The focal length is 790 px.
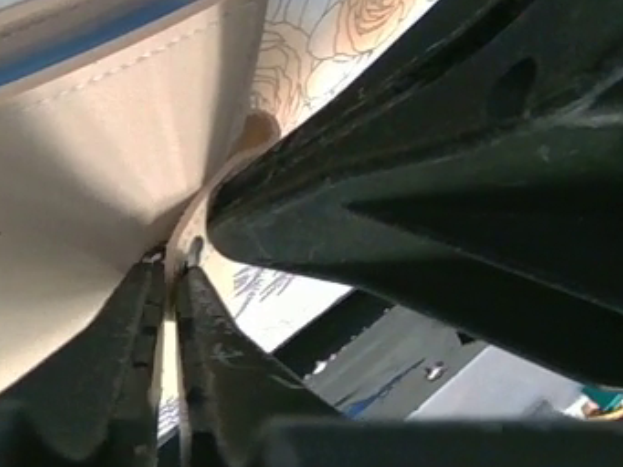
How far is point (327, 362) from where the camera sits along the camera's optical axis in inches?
11.48

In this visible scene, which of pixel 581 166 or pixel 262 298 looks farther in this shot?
pixel 262 298

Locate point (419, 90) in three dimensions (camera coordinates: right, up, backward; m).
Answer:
(0.015, 0.021, -0.116)

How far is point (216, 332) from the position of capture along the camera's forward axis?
10.7 cm

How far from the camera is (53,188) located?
120 mm

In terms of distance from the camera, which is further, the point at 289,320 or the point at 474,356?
the point at 474,356

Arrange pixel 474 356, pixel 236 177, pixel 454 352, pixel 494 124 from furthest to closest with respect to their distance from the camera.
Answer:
pixel 474 356, pixel 454 352, pixel 236 177, pixel 494 124

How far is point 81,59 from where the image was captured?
0.11 meters

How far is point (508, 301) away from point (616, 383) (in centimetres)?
2.0

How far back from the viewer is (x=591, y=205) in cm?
12.3

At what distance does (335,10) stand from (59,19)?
0.224ft

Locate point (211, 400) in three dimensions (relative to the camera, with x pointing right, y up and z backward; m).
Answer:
(-0.011, -0.017, -0.083)

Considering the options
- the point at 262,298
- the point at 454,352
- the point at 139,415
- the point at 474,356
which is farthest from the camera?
the point at 474,356

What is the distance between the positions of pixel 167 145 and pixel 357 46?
6.6 centimetres

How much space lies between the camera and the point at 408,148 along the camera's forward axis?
0.11 meters

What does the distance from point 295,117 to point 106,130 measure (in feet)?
0.22

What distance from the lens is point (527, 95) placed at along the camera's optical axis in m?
0.10

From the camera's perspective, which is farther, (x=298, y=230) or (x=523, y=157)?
(x=298, y=230)

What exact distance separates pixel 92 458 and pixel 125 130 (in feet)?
0.29

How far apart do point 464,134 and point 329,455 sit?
0.08 m

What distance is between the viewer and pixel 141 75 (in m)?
0.12

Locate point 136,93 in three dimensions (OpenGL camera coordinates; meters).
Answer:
(-0.028, 0.022, -0.121)

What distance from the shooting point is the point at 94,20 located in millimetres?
121
